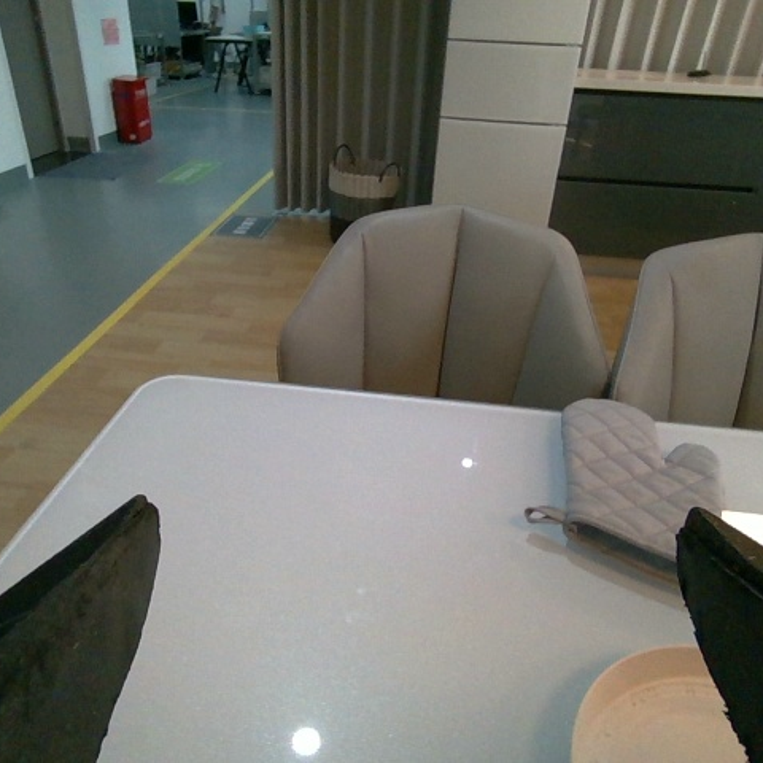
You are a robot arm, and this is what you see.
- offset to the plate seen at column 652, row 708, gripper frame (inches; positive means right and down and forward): (7.6, 13.2, 7.3)
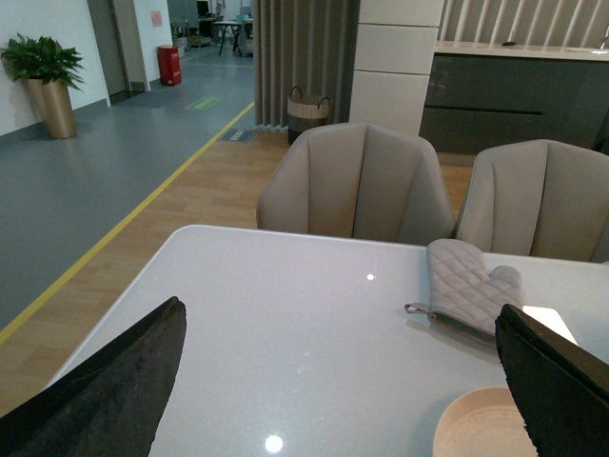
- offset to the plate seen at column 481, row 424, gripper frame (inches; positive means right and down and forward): (7.6, 13.2, 7.3)
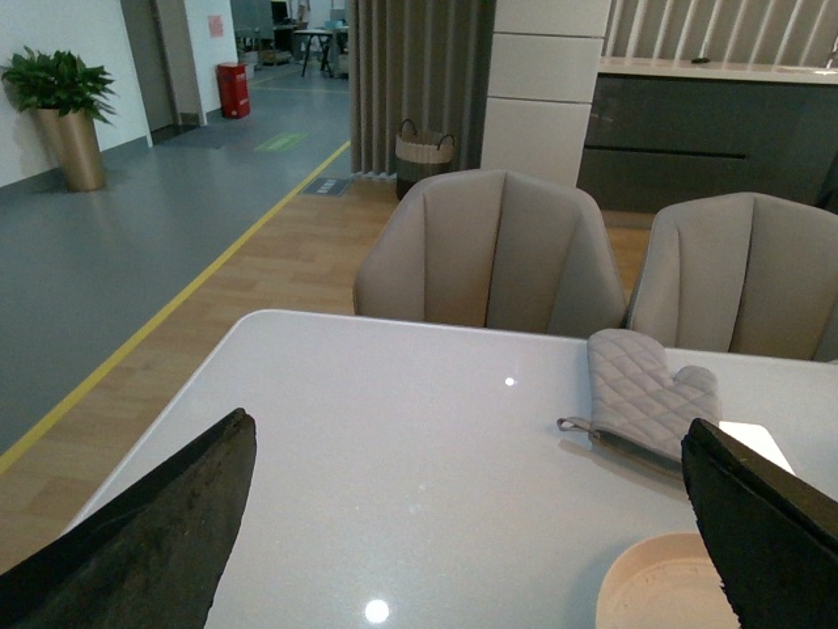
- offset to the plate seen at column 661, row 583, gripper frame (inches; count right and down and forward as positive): (7.6, 13.2, 7.3)
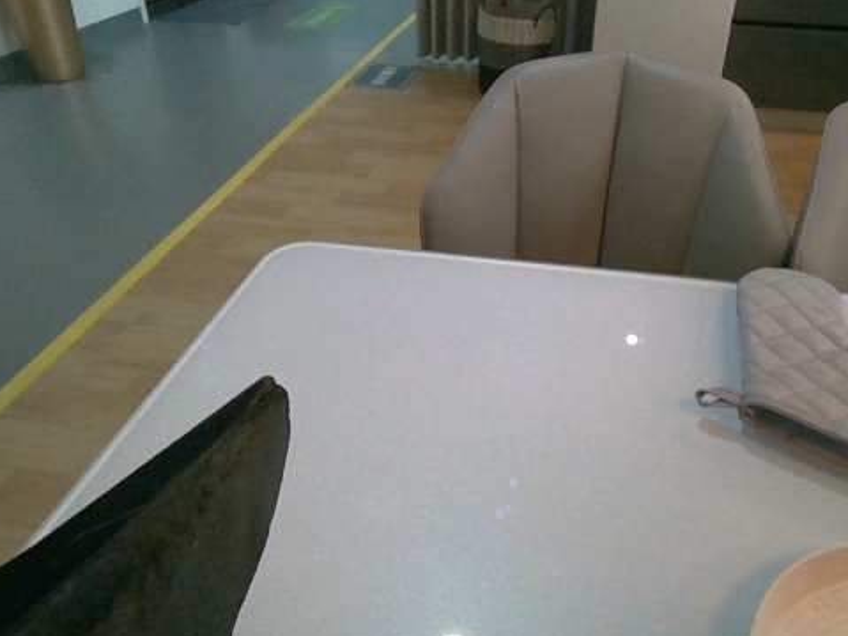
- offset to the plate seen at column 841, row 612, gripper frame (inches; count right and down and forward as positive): (7.8, 13.2, 7.4)
